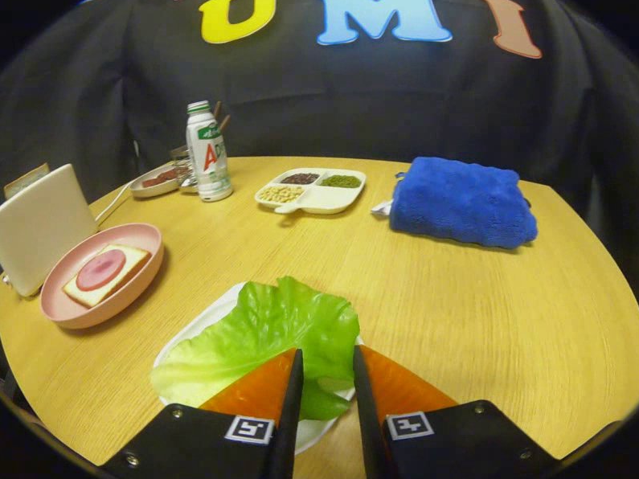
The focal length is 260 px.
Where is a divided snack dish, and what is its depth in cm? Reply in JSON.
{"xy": [324, 199], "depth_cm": 40.1}
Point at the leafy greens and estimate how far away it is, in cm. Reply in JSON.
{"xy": [268, 332], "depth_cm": 15.5}
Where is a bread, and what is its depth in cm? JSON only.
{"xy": [133, 260], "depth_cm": 25.3}
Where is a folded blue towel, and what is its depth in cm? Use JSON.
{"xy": [461, 202], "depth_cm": 28.2}
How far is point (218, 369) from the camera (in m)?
0.13
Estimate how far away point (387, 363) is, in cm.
11.5
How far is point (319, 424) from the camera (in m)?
0.12
